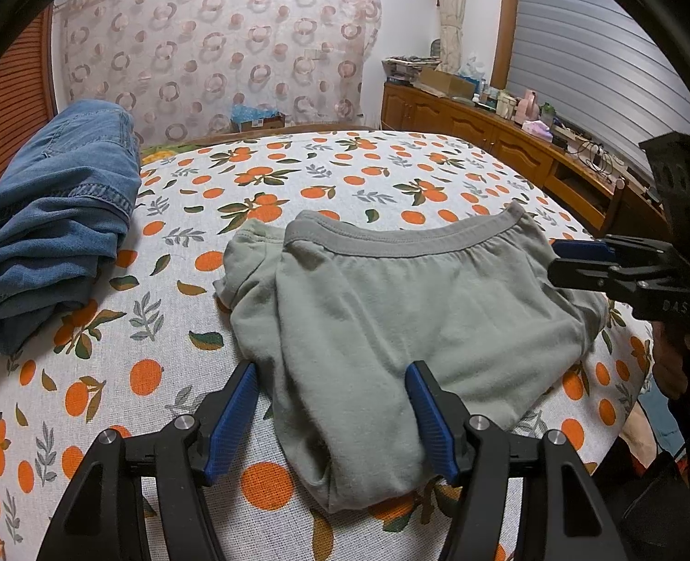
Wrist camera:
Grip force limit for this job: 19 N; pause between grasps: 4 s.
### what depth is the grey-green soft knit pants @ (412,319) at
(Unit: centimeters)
13.0 cm

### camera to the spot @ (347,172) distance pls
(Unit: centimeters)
28.5 cm

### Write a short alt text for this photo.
A gripper reaches towards a soft grey-green garment on a fruit-patterned tablecloth, with folded denim to the left.

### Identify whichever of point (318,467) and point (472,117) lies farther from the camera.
Point (472,117)

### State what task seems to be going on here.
Clothes on a table seem to be being handled with grippers, probably to fold them.

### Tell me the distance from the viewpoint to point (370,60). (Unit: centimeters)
174.3 cm

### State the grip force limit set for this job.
The grip force limit is 19 N.

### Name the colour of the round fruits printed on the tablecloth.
Orange

